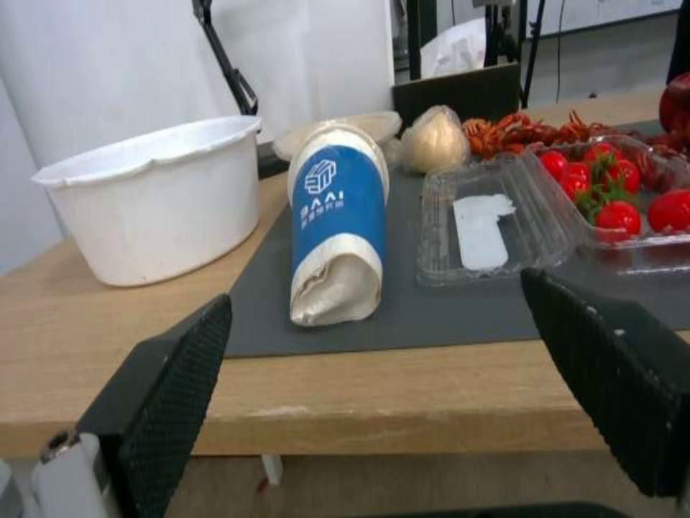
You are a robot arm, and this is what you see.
Measured from the camera, the blue paper cup at (337, 216) is 242 mm away.
From the look of it, point (482, 321) is 222 mm from the camera.
Between point (129, 53) and the blue paper cup at (337, 216), the distance is 817 mm.
The depth of the large white tub at (158, 202) is 318 mm.
Of point (129, 53) and point (544, 292), the lower depth value goes to point (544, 292).
